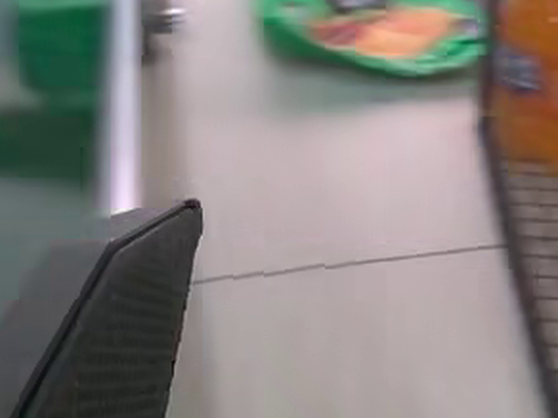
Query: Check which of point (446, 214) and point (148, 333) is farther from the camera.
Result: point (446, 214)
Query: What's the depth to point (167, 35), in cm?
Result: 50.8 cm
Query: Which is further into the scene, point (232, 228) or point (224, 355)?
Result: point (232, 228)
Query: Let me know the depth of point (444, 245). (Unit: cm)
Result: 32.7 cm
